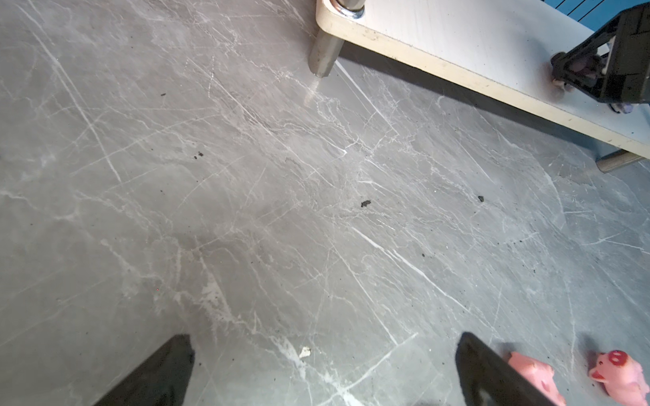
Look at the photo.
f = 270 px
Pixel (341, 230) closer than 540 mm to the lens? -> yep
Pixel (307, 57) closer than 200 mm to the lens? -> nope
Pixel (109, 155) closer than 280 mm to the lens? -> yep
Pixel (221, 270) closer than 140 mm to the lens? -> nope
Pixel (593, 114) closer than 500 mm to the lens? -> yep
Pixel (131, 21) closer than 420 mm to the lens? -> yep
